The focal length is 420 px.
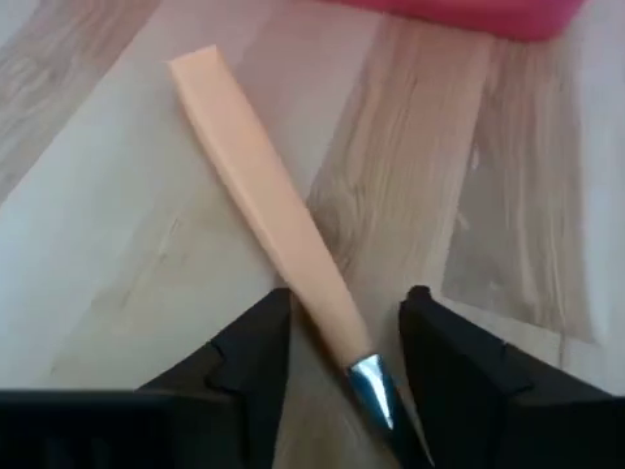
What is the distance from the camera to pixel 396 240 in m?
0.100

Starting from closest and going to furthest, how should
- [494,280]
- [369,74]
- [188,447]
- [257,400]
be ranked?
[188,447] → [257,400] → [494,280] → [369,74]

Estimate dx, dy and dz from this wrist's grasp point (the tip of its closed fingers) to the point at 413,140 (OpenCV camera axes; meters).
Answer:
(0.018, -0.044, 0.002)

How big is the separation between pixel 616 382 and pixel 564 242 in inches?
1.25

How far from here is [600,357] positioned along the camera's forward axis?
93mm

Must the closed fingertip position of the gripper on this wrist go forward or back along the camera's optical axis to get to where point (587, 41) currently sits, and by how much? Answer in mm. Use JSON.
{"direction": "forward", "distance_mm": 23}

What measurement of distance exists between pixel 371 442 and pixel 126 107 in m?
0.101

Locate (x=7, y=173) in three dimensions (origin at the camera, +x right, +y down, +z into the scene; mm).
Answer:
(-77, -15, 103)

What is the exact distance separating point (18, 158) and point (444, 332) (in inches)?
4.31

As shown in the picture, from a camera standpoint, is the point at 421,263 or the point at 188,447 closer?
the point at 188,447

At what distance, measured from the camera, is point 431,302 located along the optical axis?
0.094 m

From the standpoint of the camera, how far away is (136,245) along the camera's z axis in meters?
0.095

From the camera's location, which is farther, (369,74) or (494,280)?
(369,74)

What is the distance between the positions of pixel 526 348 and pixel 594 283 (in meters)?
0.026

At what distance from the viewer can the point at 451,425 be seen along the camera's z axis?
7.6 cm

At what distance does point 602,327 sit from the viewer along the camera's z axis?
0.096m

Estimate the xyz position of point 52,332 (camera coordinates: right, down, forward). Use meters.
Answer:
(-0.055, 0.021, 0.087)

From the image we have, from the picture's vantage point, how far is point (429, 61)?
0.403 ft

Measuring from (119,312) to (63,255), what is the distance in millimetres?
19

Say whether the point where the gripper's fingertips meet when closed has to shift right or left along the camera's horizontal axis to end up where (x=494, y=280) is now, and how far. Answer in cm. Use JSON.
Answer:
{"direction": "right", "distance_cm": 3.3}

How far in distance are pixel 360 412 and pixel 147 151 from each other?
8.0 centimetres

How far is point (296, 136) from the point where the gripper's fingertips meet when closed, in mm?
46

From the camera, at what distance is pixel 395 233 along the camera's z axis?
10.0 cm

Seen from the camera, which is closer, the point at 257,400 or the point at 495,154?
the point at 257,400

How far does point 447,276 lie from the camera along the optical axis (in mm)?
96

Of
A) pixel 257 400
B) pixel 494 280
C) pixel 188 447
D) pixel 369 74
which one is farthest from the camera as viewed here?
pixel 369 74

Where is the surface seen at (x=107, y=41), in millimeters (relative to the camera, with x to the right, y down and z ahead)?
(-59, -56, 120)
